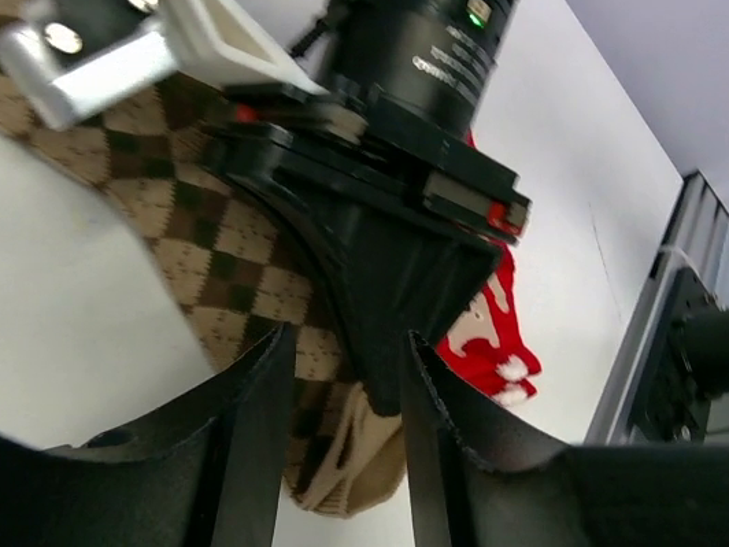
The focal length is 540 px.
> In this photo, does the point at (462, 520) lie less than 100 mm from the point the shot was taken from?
yes
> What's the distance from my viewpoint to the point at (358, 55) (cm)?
Around 16.0 cm.
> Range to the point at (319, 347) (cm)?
Depth: 23.0 cm.
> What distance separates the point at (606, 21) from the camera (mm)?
Close to 579 mm.
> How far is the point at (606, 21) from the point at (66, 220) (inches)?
Close to 23.3 in.
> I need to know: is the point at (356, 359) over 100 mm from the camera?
yes
